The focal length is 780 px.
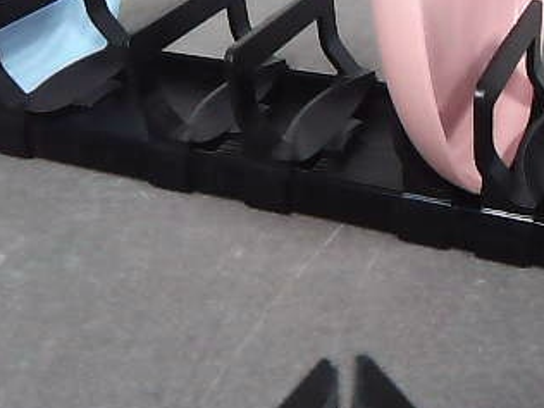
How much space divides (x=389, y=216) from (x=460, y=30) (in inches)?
3.80

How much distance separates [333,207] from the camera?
1.184 ft

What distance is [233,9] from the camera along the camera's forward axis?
445mm

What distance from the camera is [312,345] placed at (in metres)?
0.300

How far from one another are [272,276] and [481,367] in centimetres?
9.9

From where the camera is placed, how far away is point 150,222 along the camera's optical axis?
1.251ft

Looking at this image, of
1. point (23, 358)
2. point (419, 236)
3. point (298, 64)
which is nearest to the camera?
point (23, 358)

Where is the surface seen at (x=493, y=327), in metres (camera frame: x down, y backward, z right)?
(0.048, -0.296, 0.086)

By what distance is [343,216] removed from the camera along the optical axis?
0.361 meters

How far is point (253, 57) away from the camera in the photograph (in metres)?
0.365

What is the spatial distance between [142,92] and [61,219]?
0.074m

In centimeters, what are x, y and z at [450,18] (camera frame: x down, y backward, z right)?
(-8.6, -35.2, 8.2)

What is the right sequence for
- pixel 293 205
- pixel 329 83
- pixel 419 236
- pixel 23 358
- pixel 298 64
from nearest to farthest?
pixel 23 358, pixel 419 236, pixel 293 205, pixel 329 83, pixel 298 64

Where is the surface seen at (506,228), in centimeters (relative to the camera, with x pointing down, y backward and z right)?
(1.0, -31.7, 9.8)

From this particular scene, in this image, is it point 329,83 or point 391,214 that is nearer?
point 391,214

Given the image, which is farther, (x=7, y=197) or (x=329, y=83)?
(x=329, y=83)

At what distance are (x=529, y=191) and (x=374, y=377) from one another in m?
0.232

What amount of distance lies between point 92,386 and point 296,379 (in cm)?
7.6

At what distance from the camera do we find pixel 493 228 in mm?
320

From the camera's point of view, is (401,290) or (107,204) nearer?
(401,290)

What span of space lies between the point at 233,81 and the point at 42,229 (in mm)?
119

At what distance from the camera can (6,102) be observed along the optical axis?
43.8cm

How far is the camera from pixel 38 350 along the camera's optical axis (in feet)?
1.036
